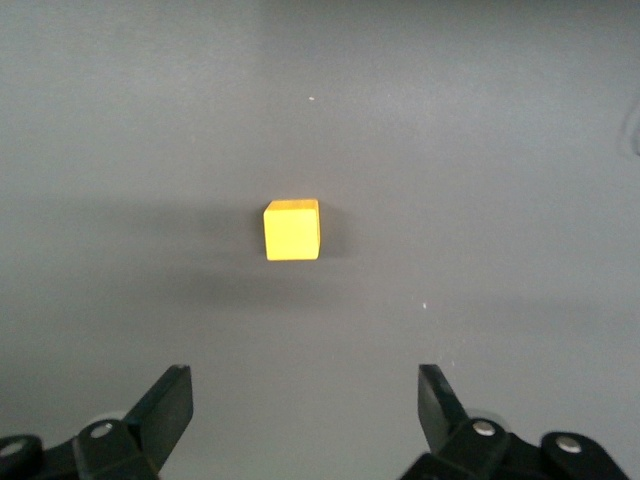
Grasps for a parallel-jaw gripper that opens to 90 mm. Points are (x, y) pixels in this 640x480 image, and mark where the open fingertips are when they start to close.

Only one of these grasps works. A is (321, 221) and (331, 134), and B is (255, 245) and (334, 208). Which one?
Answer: B

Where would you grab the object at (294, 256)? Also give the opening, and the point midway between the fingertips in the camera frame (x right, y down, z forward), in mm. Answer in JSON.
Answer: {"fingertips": [[259, 228], [329, 226]], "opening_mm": 71, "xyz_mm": [-29, -14, 394]}

